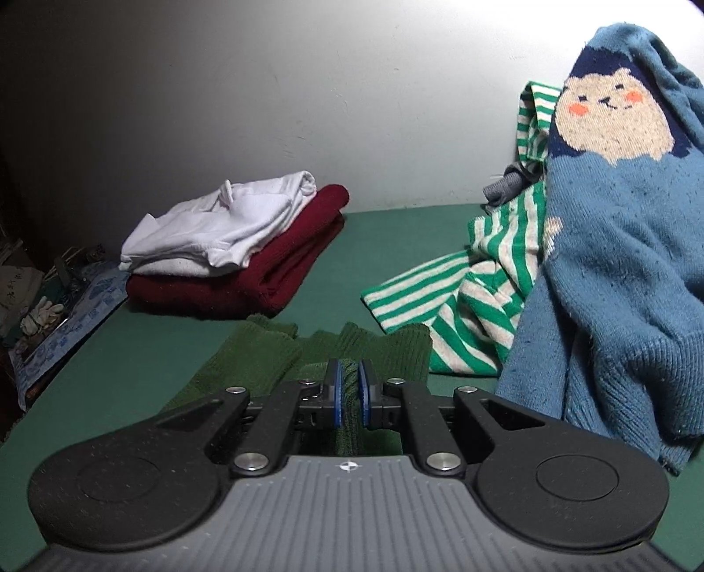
distance camera the surface at x=334, y=81
A rough figure will do.
In this image, the depth of the surface at x=334, y=81 is roughly 0.35 meters.

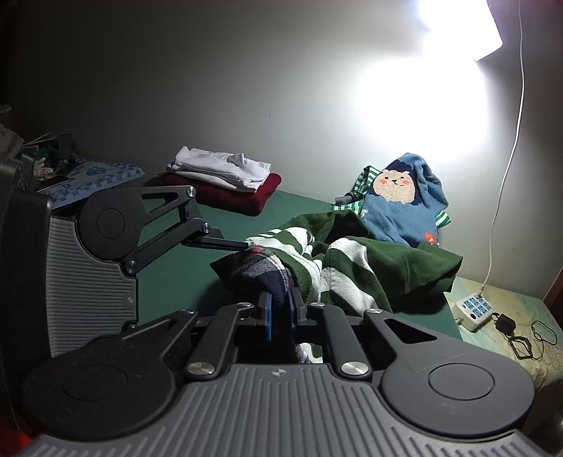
distance camera the surface at x=122, y=127
A rough figure will do.
In this image, the depth of the surface at x=122, y=127 is roughly 0.79 meters.

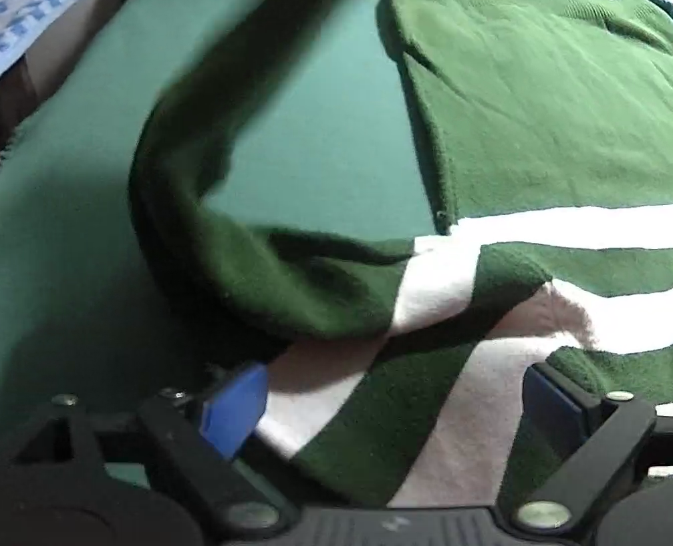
distance camera the surface at x=514, y=372
A rough figure will do.
In this image, the depth of the surface at x=514, y=372 is roughly 0.17 meters.

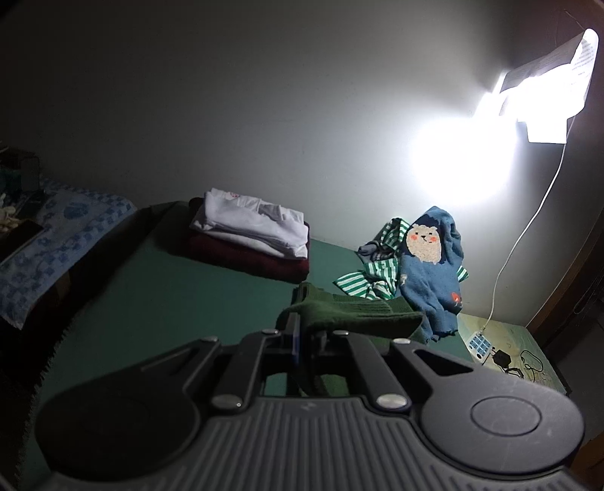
distance camera the surface at x=459, y=182
A rough figure will do.
In this image, the depth of the surface at x=459, y=182 is roughly 0.74 meters.

